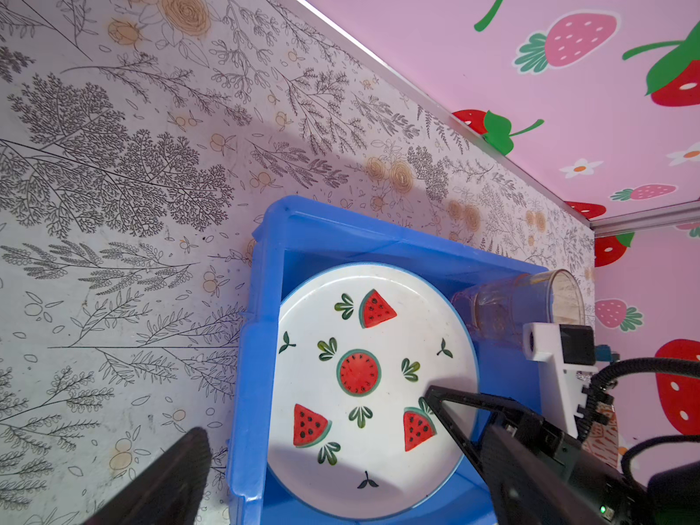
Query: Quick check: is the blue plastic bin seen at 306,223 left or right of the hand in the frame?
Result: left
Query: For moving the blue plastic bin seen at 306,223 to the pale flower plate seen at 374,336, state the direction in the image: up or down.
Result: down
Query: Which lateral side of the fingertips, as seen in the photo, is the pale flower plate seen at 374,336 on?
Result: right
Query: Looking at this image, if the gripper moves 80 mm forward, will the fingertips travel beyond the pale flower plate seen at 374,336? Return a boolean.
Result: false
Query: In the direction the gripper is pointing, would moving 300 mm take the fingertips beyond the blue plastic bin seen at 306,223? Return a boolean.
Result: true
